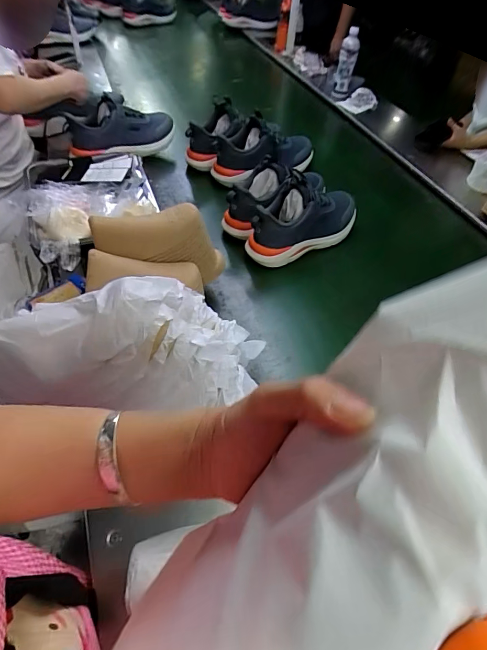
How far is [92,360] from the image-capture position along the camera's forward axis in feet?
1.31

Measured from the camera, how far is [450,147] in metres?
1.33

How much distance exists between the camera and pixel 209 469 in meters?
0.23

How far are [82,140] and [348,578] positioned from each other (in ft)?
3.99

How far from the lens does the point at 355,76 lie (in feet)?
5.13

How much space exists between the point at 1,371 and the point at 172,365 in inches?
7.36

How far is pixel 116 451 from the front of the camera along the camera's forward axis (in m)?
0.24

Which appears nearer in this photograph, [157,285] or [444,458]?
[444,458]

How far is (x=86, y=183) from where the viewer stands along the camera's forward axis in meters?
0.92

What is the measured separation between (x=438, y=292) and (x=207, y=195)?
1012 millimetres

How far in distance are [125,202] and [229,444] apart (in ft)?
2.40

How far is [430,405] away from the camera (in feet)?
0.50

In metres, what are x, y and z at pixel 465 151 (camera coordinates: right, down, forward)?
(0.758, -0.590, 1.345)

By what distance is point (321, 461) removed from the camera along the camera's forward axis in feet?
0.56

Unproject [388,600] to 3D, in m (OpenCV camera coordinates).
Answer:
(0.050, 0.094, 0.135)

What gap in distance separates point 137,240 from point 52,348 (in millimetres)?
297

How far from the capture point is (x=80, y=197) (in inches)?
34.41

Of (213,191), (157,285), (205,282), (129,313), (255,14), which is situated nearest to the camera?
(129,313)

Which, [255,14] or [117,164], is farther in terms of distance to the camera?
[255,14]

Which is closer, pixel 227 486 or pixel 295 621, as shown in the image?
pixel 295 621

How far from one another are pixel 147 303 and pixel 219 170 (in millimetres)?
771

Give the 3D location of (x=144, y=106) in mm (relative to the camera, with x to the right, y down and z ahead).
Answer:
(-413, -907, 1640)

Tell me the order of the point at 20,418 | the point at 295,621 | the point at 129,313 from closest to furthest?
1. the point at 295,621
2. the point at 20,418
3. the point at 129,313
